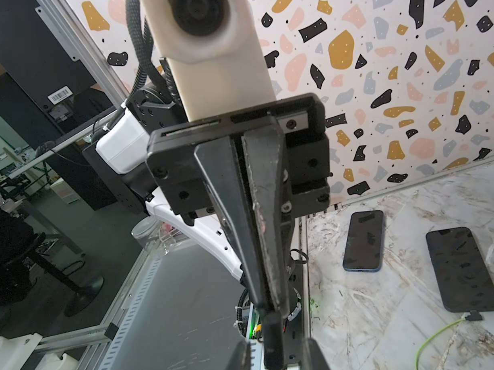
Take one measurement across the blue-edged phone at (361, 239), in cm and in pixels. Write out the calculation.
Physical size ≈ 7.0 cm
Endpoints: (347, 239), (382, 241)
Size in pixels = √((382 − 347)² + (241 − 239)²) = 35 px
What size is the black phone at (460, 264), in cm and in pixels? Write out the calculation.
Physical size ≈ 13.9 cm
Endpoints: (451, 228), (473, 310)
Size in pixels = √((473 − 451)² + (310 − 228)²) = 85 px
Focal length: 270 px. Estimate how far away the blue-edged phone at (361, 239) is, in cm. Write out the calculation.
Distance from the camera = focal length × physical size / size in pixels = 270 × 7.0 / 35 = 54.0 cm
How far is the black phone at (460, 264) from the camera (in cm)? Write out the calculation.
Distance from the camera = focal length × physical size / size in pixels = 270 × 13.9 / 85 = 44.2 cm
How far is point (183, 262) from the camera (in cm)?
76.9
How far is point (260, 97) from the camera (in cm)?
14.9
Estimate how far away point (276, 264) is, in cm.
10.5
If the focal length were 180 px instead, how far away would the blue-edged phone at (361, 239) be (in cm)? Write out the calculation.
Distance from the camera = focal length × physical size / size in pixels = 180 × 7.0 / 35 = 36.0 cm
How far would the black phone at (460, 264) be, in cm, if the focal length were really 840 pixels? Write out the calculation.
Distance from the camera = focal length × physical size / size in pixels = 840 × 13.9 / 85 = 137.4 cm
